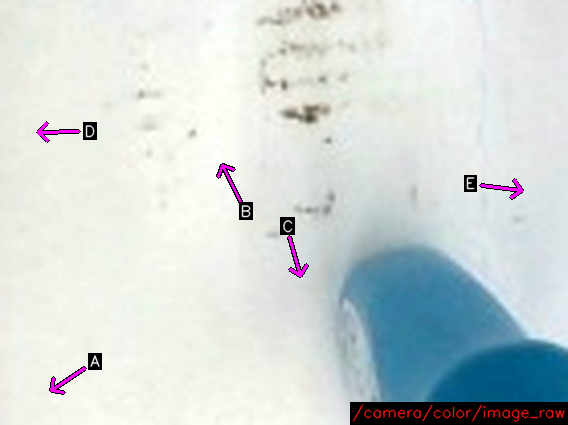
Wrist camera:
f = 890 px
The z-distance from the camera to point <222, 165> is thirty-one centimetres.
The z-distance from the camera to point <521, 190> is thirty-two centimetres.
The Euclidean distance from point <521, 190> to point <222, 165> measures eleven centimetres.
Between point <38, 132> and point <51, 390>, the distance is nine centimetres.
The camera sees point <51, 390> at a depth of thirty-two centimetres.
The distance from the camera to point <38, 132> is thirty-one centimetres.
